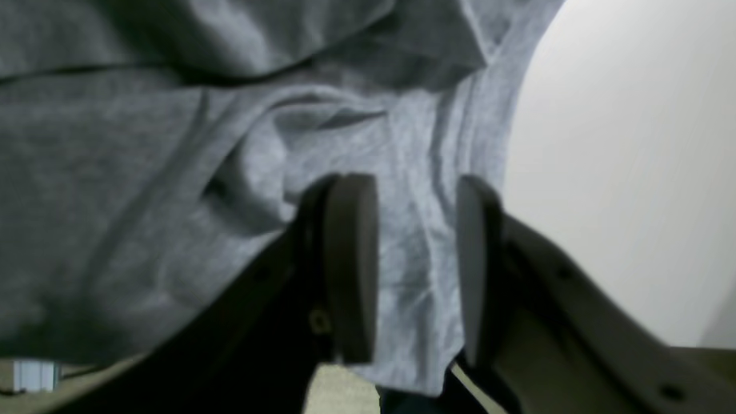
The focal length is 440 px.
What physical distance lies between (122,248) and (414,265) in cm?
12.1

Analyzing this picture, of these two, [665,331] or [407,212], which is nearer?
[407,212]

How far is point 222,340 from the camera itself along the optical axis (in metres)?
0.067

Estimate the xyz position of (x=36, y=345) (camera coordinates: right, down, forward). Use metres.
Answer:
(-0.125, 0.053, 0.176)

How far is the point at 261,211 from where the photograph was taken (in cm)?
18.2

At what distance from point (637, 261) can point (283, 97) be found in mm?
250

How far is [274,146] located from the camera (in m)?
0.183

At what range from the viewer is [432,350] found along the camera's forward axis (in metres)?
0.215

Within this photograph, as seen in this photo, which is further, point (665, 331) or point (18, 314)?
point (665, 331)

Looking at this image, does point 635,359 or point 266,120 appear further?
point 266,120

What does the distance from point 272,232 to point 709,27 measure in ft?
0.967

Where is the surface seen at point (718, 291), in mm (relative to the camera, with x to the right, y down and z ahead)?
(276, 66, 312)

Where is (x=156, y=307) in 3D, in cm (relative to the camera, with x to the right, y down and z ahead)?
(-8.4, 4.1, 18.4)

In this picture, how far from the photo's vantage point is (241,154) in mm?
175

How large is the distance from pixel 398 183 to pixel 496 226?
120 mm

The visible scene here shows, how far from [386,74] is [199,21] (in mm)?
78

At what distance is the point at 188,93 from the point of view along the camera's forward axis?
178mm

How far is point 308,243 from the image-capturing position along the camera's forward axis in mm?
87

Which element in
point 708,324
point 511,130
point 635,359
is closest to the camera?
point 635,359

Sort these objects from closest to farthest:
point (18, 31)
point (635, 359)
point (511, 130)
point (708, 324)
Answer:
point (635, 359) < point (18, 31) < point (511, 130) < point (708, 324)

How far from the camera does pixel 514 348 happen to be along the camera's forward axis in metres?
0.086

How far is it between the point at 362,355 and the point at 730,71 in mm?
330

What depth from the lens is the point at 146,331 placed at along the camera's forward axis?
0.597 ft
